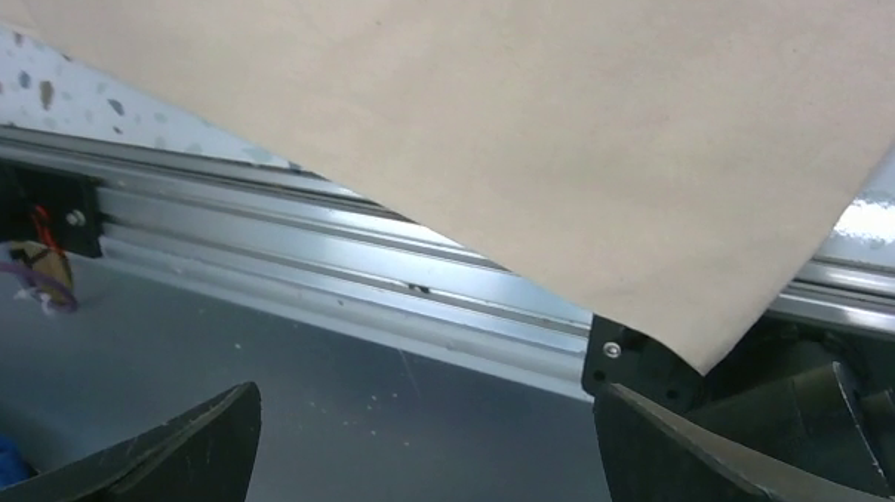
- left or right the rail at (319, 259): left
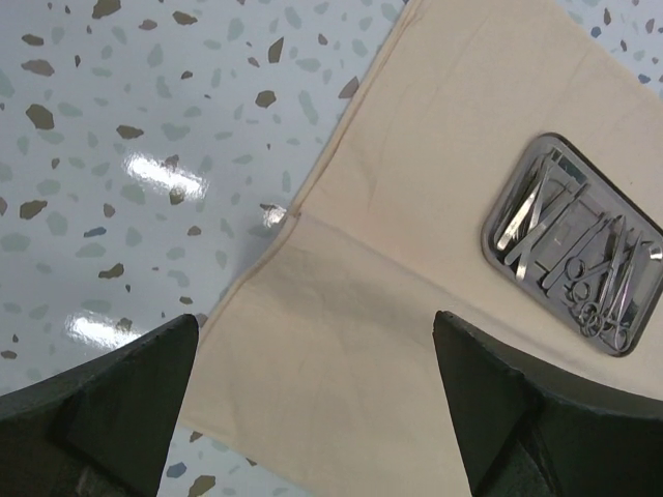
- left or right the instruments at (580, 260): right
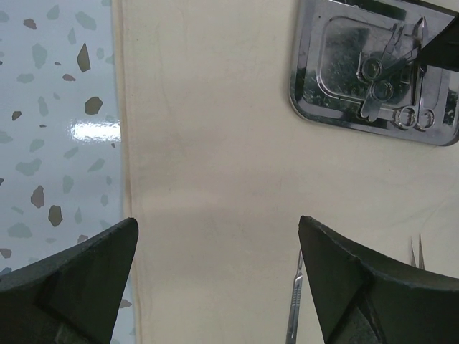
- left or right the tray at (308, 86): right
